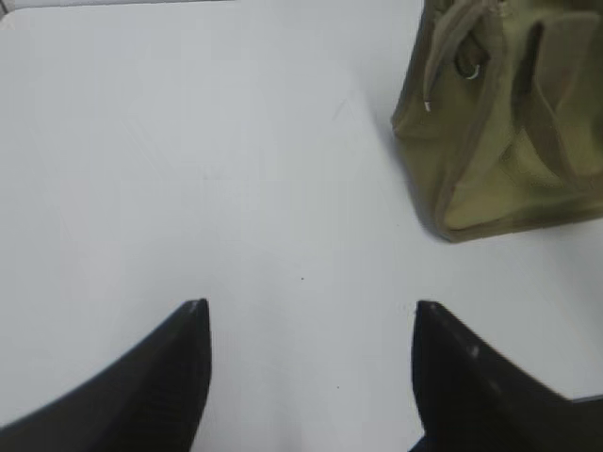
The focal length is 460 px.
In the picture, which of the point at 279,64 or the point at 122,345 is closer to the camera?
the point at 122,345

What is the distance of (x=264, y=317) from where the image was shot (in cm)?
37.9

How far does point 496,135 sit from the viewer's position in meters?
0.344

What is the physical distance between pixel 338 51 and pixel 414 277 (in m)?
0.344

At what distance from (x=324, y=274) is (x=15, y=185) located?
12.32 inches

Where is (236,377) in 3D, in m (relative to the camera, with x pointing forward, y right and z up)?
(0.350, -0.051, -0.124)

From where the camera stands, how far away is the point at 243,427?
0.329 m

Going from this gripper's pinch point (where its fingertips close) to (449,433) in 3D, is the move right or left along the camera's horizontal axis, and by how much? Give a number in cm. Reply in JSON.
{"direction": "right", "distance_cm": 2.7}

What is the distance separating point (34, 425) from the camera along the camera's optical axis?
67mm

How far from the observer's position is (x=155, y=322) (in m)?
0.374

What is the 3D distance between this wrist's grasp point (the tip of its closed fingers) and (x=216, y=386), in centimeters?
25.5

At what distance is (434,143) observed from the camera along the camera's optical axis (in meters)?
0.429

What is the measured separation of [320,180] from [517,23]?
9.06 inches

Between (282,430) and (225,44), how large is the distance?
47.9 centimetres

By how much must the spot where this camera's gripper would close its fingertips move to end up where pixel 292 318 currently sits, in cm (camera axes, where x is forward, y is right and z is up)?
(26.0, -1.2, -5.5)

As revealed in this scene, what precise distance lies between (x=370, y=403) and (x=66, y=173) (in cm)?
36.0

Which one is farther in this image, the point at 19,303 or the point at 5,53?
the point at 5,53

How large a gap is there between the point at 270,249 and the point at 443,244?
0.159 metres

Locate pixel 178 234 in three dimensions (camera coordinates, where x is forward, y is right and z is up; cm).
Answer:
(42.7, -11.6, -2.0)

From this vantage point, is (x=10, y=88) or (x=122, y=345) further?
(x=10, y=88)

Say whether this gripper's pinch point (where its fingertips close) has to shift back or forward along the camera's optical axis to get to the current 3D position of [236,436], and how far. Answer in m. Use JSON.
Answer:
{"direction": "forward", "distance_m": 0.206}

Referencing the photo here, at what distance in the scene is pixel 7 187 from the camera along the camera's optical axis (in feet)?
1.482

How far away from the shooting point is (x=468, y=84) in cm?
35.1

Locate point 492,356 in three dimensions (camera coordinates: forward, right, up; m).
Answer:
(0.090, 0.036, -0.028)

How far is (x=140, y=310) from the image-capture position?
0.380m
